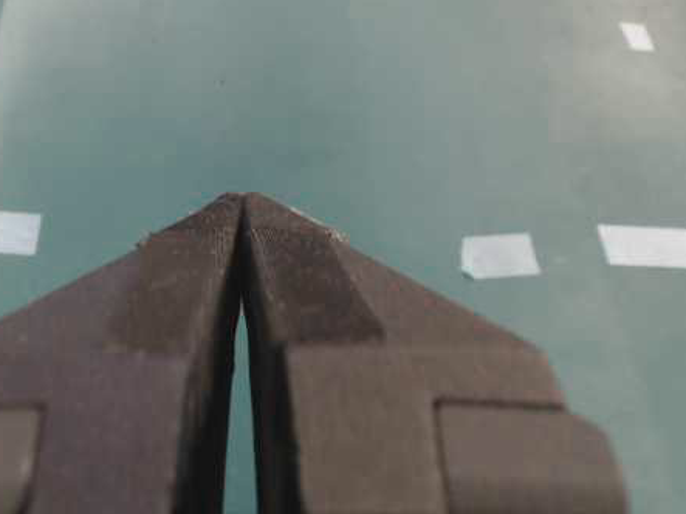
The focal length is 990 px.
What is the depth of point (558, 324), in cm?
31.3
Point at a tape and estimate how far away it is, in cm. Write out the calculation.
Position in the image: (507, 254)
Edge pixels: (461, 259), (534, 253)
Size in the image = sqrt((534 - 461)^2 + (259 - 253)^2) = 73 px
Real size: about 2.6 cm
Depth = focal length * real size / size in the image = 990 * 2.6 / 73 = 35.3 cm
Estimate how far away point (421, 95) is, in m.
0.383
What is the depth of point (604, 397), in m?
0.295
